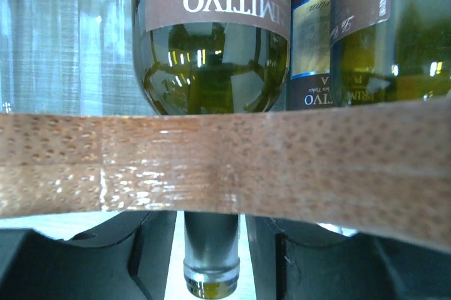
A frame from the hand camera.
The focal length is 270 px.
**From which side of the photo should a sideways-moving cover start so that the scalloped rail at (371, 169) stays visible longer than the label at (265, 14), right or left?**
left

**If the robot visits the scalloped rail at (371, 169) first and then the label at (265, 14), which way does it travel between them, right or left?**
left

